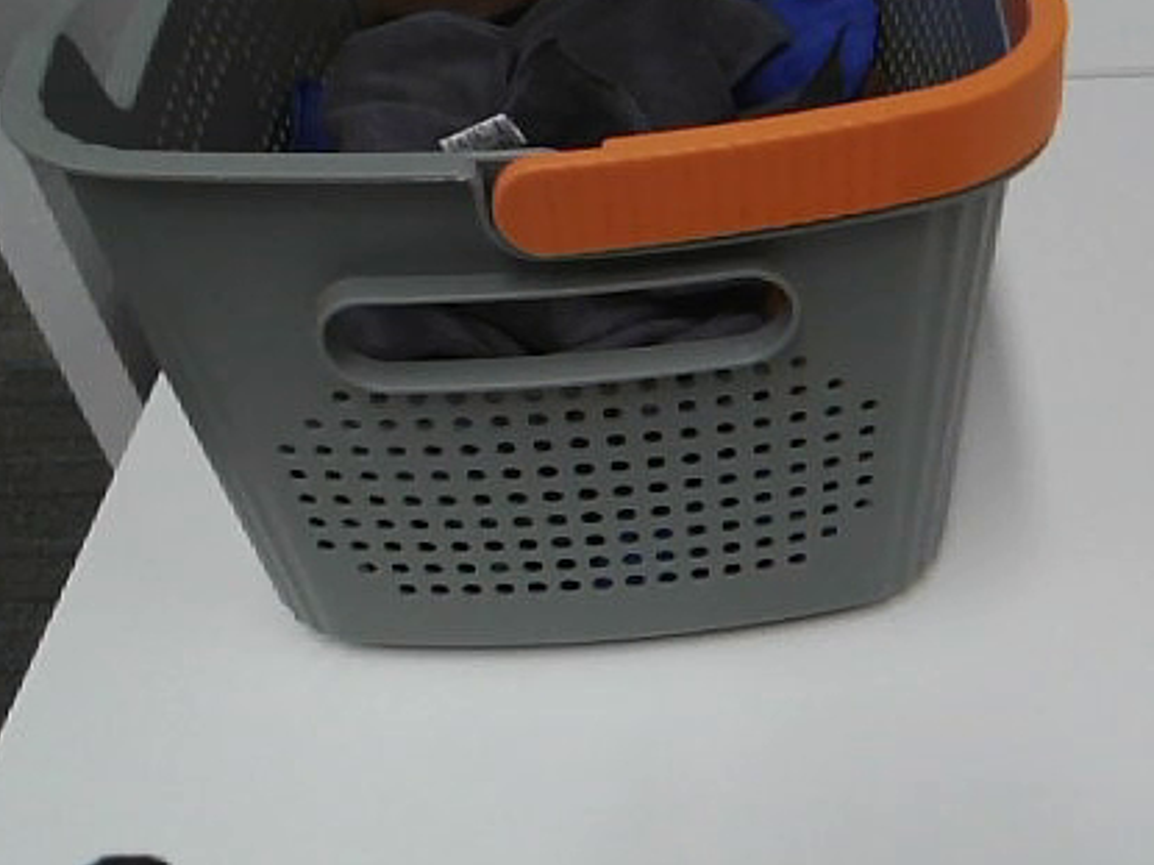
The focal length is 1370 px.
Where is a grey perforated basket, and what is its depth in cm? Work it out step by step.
Location: (752, 479)
Opposite edges: (95, 235), (947, 493)
Span in pixels = sqrt((947 - 95)^2 + (493 - 235)^2) = 890 px
Actual span: about 25.0 cm
Depth = focal length * actual span / span in pixels = 1370 * 25.0 / 890 = 38.5 cm
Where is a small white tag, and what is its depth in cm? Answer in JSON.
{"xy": [499, 120], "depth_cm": 47.9}
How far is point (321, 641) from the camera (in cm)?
46.6
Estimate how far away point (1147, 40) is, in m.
0.710
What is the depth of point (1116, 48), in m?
0.707
